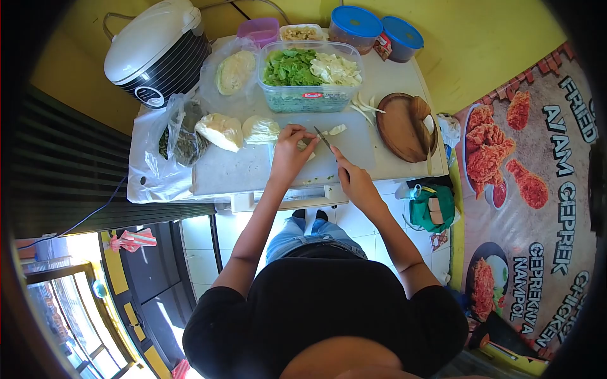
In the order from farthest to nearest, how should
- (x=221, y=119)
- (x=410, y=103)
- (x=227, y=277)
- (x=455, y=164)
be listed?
(x=455, y=164)
(x=410, y=103)
(x=221, y=119)
(x=227, y=277)

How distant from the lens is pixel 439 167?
464 mm

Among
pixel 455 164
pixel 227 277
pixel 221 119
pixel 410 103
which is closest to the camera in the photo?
pixel 227 277

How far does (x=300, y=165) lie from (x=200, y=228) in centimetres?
120.8

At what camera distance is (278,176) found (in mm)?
383

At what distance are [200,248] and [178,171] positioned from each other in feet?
3.73

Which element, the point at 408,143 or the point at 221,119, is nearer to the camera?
the point at 221,119

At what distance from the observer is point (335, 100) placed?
0.38m

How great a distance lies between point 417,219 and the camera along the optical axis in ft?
4.30

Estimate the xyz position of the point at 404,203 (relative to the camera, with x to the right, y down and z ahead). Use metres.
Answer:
(0.766, 0.135, 1.393)

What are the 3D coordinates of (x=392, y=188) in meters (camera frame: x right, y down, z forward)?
(0.683, 0.011, 1.455)

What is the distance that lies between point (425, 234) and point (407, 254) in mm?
1337

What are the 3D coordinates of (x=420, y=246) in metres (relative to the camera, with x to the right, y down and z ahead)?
(0.969, 0.511, 1.399)

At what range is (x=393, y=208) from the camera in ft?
4.70

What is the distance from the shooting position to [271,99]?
37.3cm

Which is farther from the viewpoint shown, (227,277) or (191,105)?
(191,105)

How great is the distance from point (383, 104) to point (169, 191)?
1.890ft

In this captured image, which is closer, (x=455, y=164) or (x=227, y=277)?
(x=227, y=277)

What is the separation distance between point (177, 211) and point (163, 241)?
0.66m

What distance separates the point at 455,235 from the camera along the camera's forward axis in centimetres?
131.6

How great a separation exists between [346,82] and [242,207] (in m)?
0.36

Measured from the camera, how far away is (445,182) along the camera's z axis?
132.9 cm

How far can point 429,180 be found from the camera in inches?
51.96
